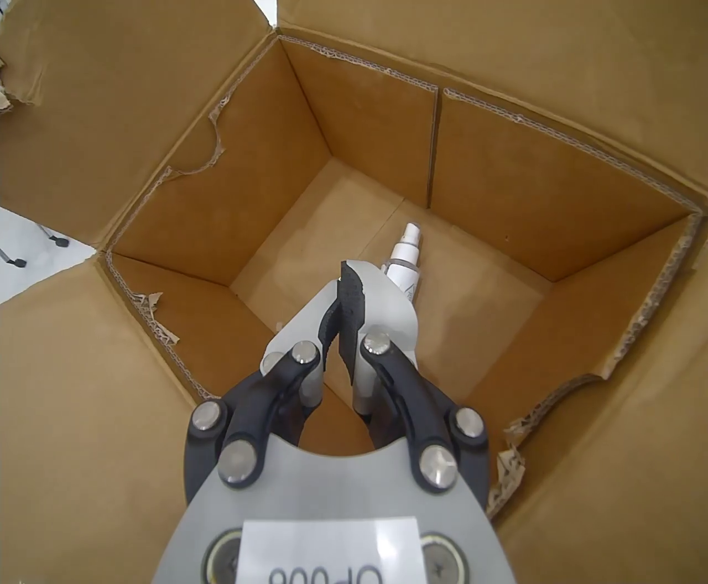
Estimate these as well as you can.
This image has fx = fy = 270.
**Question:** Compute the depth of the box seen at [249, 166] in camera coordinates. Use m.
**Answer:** 0.253 meters, roughly.

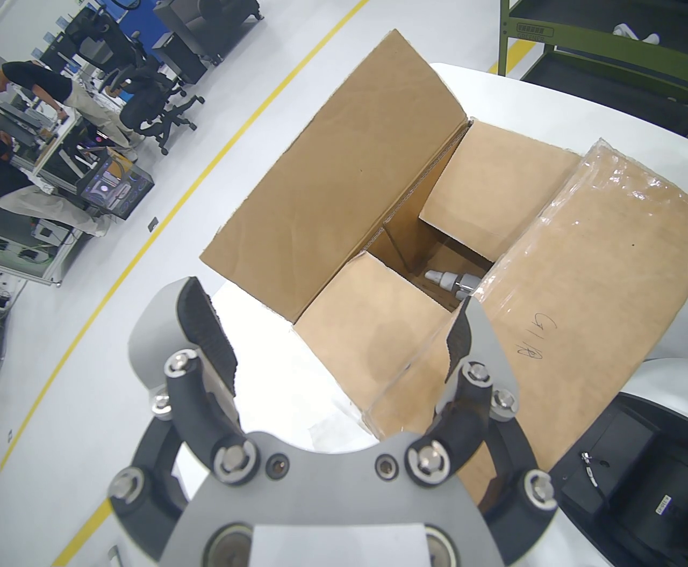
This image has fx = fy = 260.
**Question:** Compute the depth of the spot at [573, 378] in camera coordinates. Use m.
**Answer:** 0.176 meters, roughly.

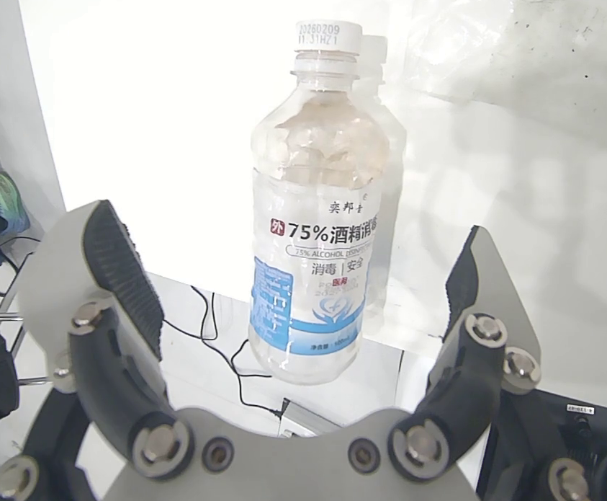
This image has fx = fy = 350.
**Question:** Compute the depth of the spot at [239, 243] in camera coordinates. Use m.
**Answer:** 0.252 meters, roughly.

